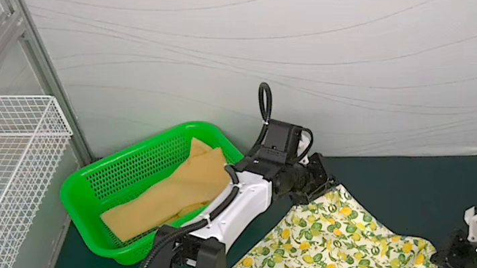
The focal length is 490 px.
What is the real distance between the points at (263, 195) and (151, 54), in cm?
49.2
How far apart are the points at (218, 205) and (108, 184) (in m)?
0.55
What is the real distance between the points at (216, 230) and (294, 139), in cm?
28.0
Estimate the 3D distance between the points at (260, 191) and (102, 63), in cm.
55.8
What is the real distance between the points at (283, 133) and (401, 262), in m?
0.38
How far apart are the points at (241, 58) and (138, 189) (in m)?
0.39
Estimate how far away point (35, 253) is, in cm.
103.5
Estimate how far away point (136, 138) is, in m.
1.17
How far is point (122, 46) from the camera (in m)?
1.02
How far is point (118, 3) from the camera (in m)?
0.95
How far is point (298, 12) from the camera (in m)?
0.96
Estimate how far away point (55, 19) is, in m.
0.98
